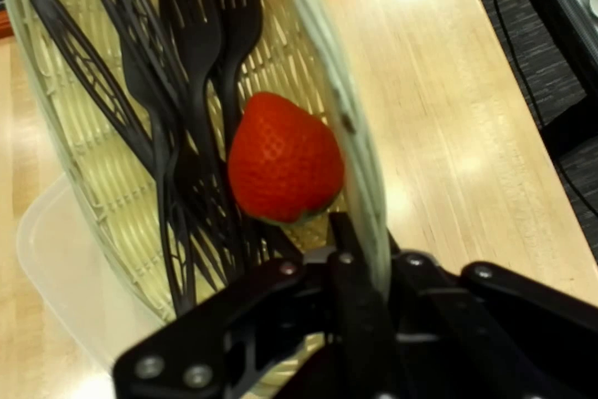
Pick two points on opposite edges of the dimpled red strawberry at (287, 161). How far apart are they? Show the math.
Physical size ≈ 4.6 cm
Endpoints: (267, 220), (306, 111)
Size in pixels = √((306 − 267)² + (220 − 111)²) = 116 px
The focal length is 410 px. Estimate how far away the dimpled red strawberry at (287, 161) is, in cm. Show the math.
Distance = focal length × physical size ÷ size in pixels = 410 × 4.6 ÷ 116 = 16.3 cm
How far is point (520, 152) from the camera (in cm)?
37.2
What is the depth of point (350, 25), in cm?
42.6
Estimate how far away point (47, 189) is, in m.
0.398
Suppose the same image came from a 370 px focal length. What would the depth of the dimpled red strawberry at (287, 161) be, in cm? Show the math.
Distance = focal length × physical size ÷ size in pixels = 370 × 4.6 ÷ 116 = 14.7 cm
